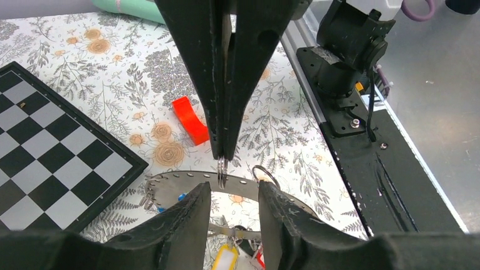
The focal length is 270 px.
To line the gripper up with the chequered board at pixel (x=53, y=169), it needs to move two hundred thirty-seven millimetres left.
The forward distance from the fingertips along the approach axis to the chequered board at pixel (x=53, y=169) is one hundred twenty-six millimetres.
